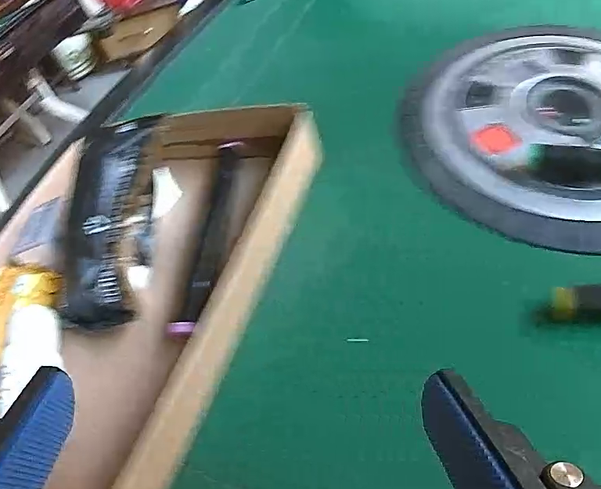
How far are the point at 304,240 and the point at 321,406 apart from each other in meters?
0.10

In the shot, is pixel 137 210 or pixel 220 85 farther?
pixel 220 85

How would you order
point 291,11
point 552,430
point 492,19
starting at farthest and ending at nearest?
point 291,11, point 492,19, point 552,430

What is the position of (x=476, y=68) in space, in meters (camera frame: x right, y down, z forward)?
(0.131, -0.126, 0.318)

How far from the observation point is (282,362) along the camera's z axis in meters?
0.22

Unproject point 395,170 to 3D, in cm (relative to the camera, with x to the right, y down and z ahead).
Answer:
(5.6, -4.3, 27.8)

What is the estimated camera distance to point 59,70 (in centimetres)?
263.6

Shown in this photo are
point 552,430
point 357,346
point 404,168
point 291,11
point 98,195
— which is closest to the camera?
point 552,430

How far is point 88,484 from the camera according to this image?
194 millimetres

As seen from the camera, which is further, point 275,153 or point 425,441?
point 275,153

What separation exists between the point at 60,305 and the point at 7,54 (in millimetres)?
1597

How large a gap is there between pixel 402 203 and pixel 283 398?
12.3 centimetres

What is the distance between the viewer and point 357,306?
227 mm

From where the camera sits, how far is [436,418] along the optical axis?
104 millimetres

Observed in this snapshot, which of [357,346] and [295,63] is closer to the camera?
[357,346]

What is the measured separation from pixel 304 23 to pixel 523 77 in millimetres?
245

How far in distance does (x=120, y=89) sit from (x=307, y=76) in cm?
23.0

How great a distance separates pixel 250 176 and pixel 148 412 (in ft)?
0.52

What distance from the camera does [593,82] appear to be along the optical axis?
27.1cm

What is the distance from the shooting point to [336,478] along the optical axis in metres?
0.17

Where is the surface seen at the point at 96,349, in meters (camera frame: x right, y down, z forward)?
(-0.113, 0.060, 0.249)

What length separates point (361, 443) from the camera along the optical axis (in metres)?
0.18

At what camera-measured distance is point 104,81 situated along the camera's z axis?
257.8 centimetres
